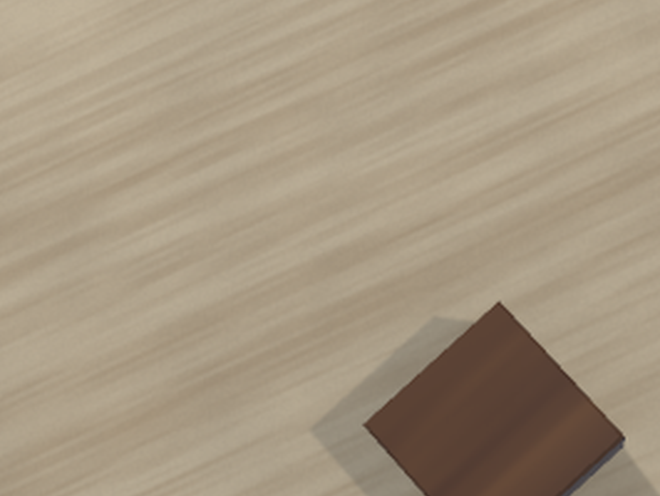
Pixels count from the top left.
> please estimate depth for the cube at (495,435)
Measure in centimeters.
Roughly 21.3 cm.
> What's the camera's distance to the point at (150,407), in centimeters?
Roughly 25.6 cm.
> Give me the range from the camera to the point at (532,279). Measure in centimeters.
Roughly 24.6 cm.
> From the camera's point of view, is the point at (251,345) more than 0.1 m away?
Yes.
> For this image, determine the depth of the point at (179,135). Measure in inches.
Roughly 10.4 in.
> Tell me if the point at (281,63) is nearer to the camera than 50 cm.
Yes.
